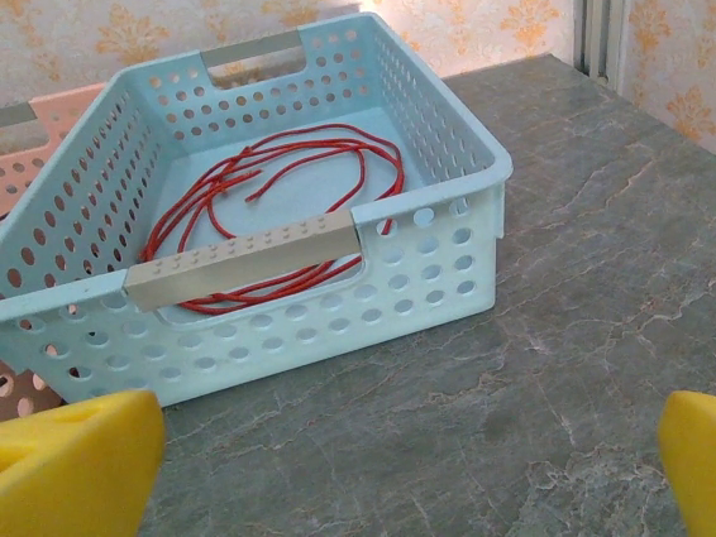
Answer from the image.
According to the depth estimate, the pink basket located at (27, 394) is 21.0 centimetres from the camera.
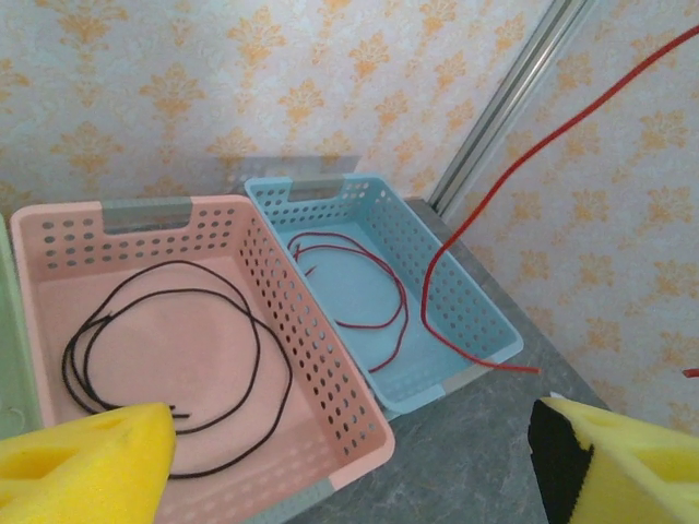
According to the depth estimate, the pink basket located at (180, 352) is 39.4 centimetres from the camera.
